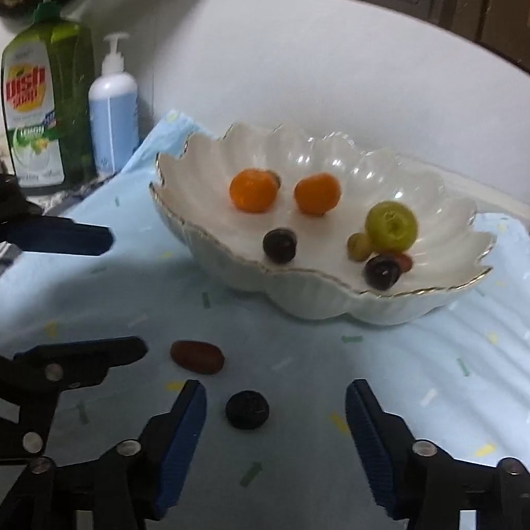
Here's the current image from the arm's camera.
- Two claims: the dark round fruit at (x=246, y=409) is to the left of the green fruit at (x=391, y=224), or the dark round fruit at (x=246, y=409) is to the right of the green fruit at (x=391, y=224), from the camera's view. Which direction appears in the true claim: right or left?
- Left
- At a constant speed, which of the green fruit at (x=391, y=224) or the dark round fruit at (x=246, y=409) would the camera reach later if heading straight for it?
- The green fruit
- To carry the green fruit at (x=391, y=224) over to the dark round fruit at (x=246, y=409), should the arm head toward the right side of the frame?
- No
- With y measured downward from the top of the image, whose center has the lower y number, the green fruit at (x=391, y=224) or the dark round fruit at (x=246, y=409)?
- The green fruit
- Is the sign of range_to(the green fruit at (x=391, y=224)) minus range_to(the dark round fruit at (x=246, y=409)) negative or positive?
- Positive
